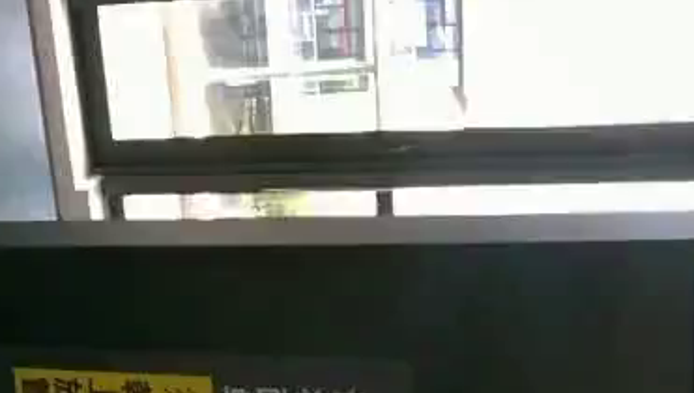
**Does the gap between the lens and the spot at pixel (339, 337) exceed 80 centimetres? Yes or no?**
No.

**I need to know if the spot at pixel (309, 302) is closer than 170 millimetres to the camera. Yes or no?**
No.

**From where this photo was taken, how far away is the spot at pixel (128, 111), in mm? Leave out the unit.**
2442

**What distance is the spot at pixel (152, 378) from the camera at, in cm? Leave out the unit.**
33.6

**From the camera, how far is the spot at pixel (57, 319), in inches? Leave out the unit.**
13.0

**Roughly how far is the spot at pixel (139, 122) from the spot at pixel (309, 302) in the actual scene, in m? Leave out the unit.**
2.241

